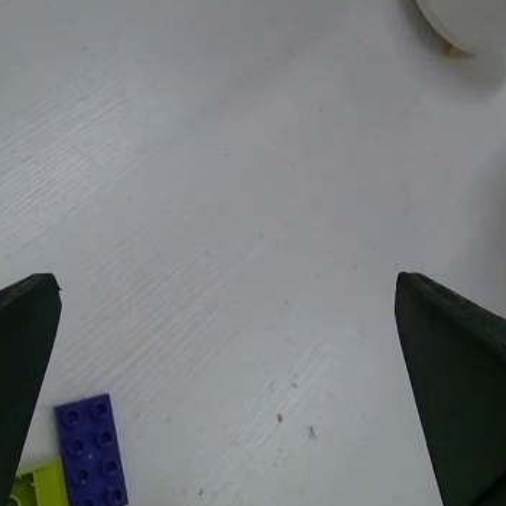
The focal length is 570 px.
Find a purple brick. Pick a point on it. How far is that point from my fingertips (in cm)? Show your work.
Where the fingertips would meet: pixel (223, 285), depth ≈ 14.9 cm
Purple brick: pixel (88, 440), depth ≈ 31.7 cm
Ahead = object depth - fingertip depth = 31.7 - 14.9 = 16.8 cm
Right of the fingertips ≈ -8.2 cm
Down from the fingertips ≈ 10.6 cm
Distance = √(ahead² + right² + down²) = √(16.8² + (-8.2)² + 10.6²) = 21.5 cm
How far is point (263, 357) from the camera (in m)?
0.387
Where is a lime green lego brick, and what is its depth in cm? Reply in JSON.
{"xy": [36, 503], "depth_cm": 29.2}
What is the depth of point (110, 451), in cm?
32.1
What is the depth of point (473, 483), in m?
0.101
